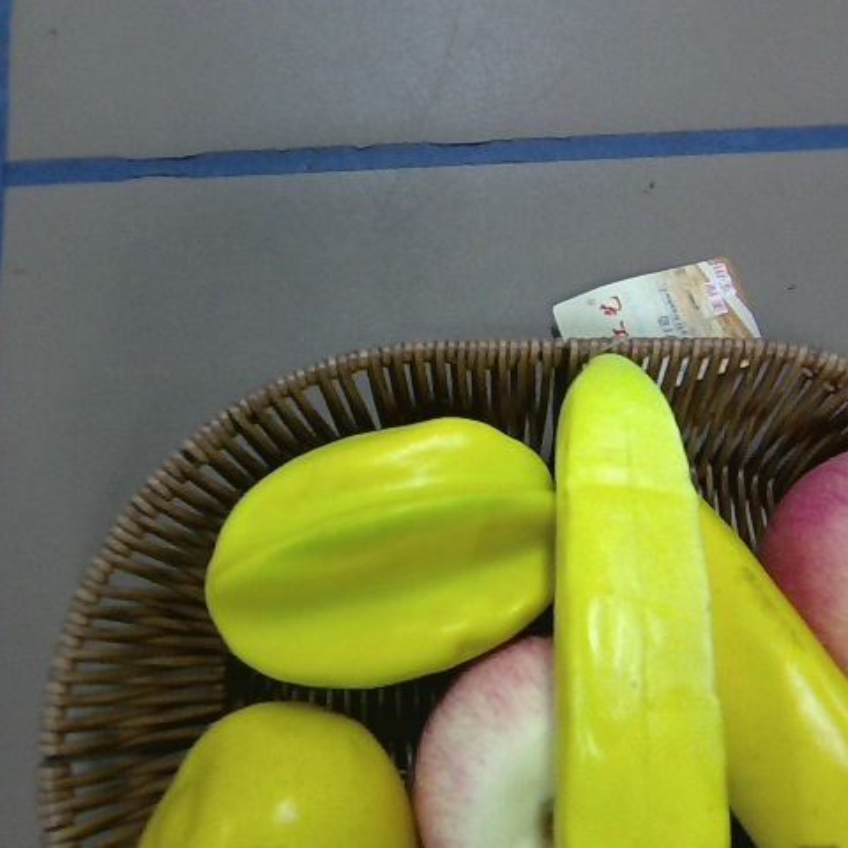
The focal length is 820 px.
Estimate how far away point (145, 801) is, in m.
0.241
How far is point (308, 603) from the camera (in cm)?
21.7
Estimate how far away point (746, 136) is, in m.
0.317
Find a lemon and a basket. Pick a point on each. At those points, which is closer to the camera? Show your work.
Lemon: at (280, 776), depth ≈ 20.3 cm
Basket: at (143, 670), depth ≈ 24.6 cm
Compare the depths: 20.3 < 24.6
Answer: lemon
